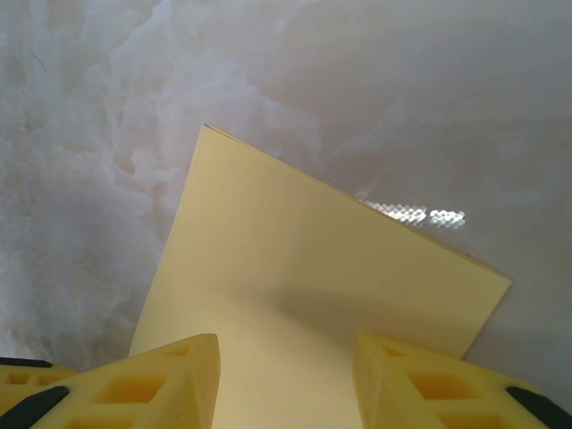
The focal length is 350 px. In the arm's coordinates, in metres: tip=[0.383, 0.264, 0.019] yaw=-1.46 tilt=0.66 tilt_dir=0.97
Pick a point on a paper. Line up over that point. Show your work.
Paper: pixel (279, 264)
Where the gripper would land: (306, 338)
Offset right in the picture ≈ -0.009 m
Offset up in the picture ≈ 0.021 m
Picture right, in the arm's axes = (cos(yaw), sin(yaw)) = (cos(-1.46), sin(-1.46)) = (0.111, -0.994)
Picture up, in the arm's axes = (-sin(yaw), cos(yaw)) = (0.994, 0.111)
Move = offset right × picture right + offset up × picture up = -0.009 × (0.111, -0.994) + 0.021 × (0.994, 0.111) = (0.020, 0.011) m
New position = tip + move = (0.383, 0.264) + (0.020, 0.011) = (0.403, 0.275) m
Length of the move = √(0.020² + 0.011²) = 0.023 m
Already lined up (within 0.02 m)? 0.023 ≥ 0.02, so no
